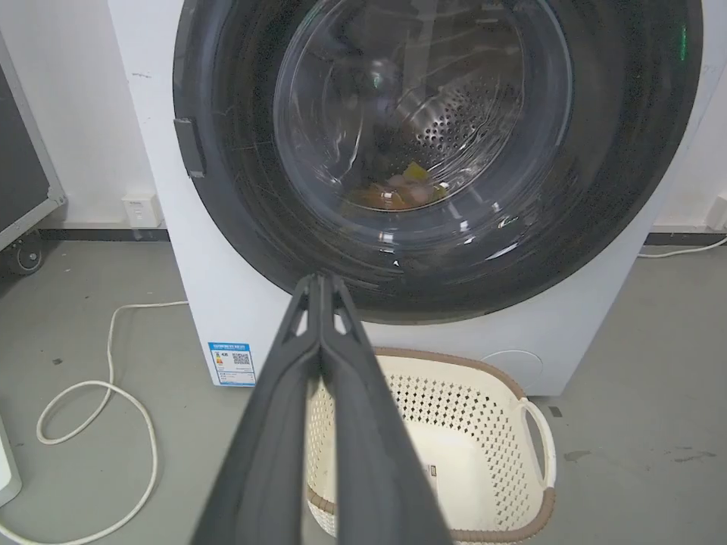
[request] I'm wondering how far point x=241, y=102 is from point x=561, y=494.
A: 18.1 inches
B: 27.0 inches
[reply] B
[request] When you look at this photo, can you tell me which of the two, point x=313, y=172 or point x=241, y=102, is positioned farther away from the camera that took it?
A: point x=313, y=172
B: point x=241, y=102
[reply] A
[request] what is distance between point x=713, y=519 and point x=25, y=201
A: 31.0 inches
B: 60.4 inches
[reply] B
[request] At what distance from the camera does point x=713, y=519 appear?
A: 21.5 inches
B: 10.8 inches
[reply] A
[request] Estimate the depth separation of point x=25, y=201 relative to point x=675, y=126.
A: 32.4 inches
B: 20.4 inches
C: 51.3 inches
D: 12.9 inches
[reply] B
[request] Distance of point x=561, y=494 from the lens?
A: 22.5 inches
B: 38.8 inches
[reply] A
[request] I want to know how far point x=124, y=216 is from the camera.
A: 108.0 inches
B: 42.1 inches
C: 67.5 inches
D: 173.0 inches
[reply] B
